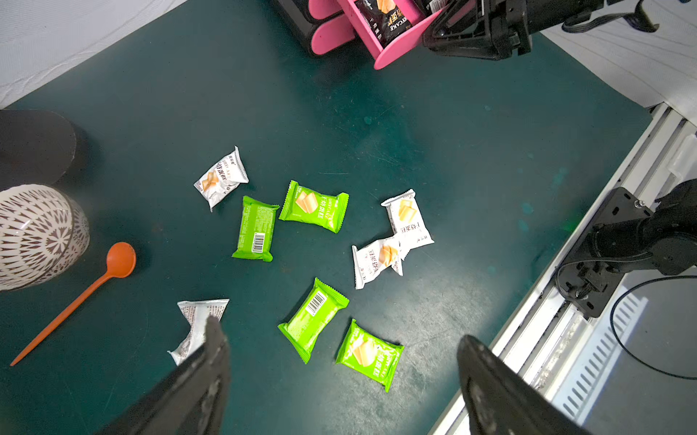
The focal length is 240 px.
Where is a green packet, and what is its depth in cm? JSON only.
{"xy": [325, 301], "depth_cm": 30.9}
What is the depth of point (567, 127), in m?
0.415
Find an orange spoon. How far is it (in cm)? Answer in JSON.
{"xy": [122, 254], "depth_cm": 31.0}
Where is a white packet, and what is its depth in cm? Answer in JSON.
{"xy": [226, 174], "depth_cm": 34.1}
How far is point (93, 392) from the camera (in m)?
0.287
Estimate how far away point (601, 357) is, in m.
0.326
